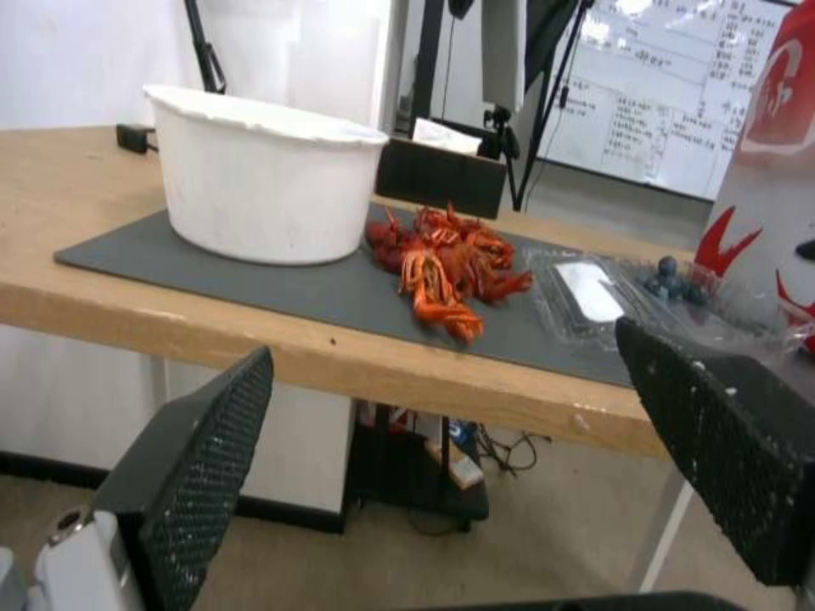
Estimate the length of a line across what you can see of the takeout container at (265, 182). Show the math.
Physical span ≈ 18.0 cm
Edge pixels: (160, 161), (369, 204)
Span in the image = √((369 − 160)² + (204 − 161)²) = 213 px
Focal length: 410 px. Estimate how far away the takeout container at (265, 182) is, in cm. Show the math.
Depth = focal length × physical span / span in the image = 410 × 18.0 / 213 = 34.6 cm
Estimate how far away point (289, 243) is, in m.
0.350
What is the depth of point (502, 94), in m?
1.425
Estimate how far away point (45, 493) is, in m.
1.069
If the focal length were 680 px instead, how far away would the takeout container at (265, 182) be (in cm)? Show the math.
Depth = focal length × physical span / span in the image = 680 × 18.0 / 213 = 57.5 cm
